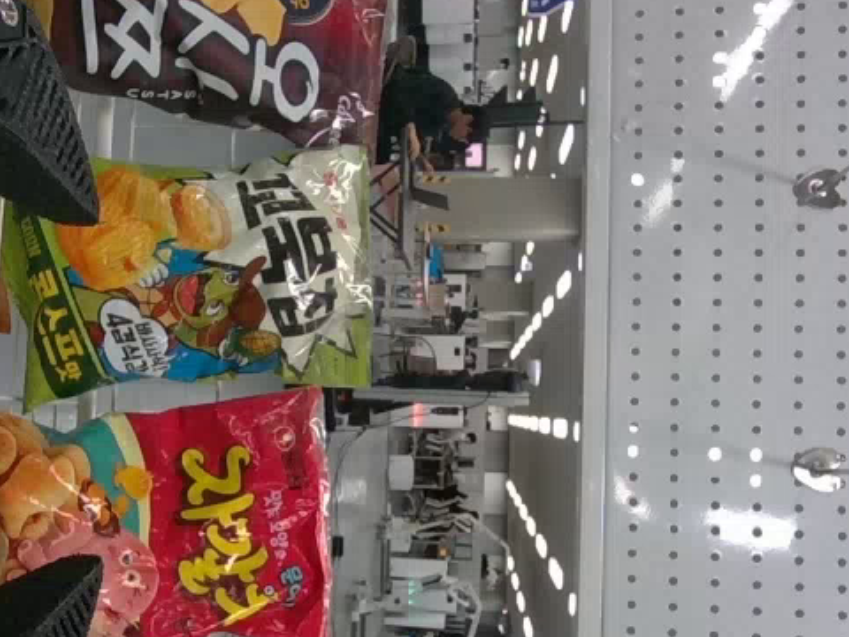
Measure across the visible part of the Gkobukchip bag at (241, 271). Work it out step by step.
Real span ≈ 22.0 cm
Edge pixels: (11, 286), (369, 263)
Span in pixels = √((369 - 11)² + (286 - 263)²) = 359 px
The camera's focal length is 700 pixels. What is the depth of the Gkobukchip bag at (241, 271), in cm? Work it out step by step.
Depth = focal length · real span / span in pixels = 700 · 22.0 / 359 = 42.9 cm
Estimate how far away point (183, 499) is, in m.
0.425
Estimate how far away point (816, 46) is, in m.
0.419
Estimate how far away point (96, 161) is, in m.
0.407
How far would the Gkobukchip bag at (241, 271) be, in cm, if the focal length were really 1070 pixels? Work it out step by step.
Depth = focal length · real span / span in pixels = 1070 · 22.0 / 359 = 65.6 cm
